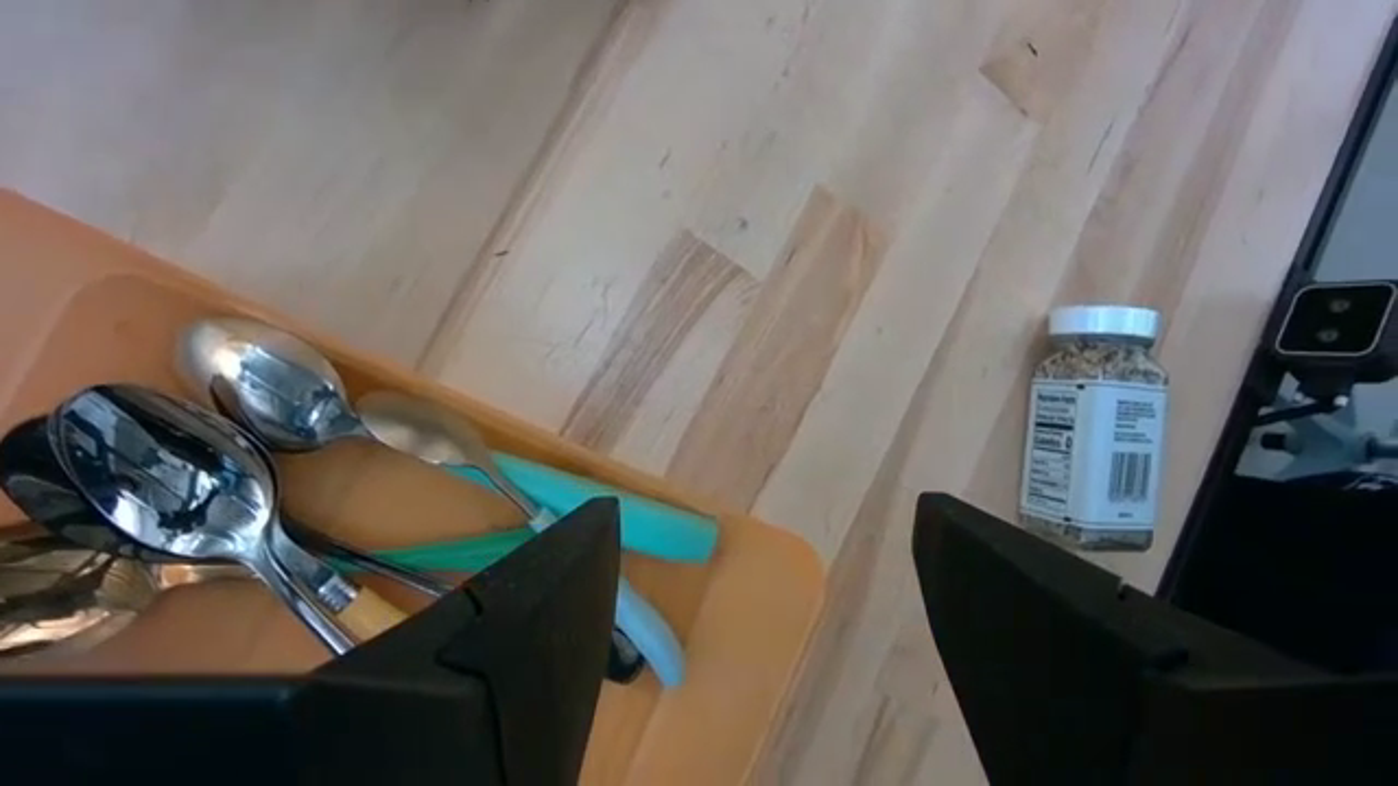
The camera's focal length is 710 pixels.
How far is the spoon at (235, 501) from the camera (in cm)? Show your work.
True span ≈ 3.4 cm
Endpoints: (205, 557), (262, 453)
Span in the image = √((262 - 205)² + (557 - 453)²) = 119 px
Depth = focal length × true span / span in the image = 710 × 3.4 / 119 = 20.3 cm
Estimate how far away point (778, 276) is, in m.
0.291
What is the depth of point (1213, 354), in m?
0.380
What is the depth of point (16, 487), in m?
0.188
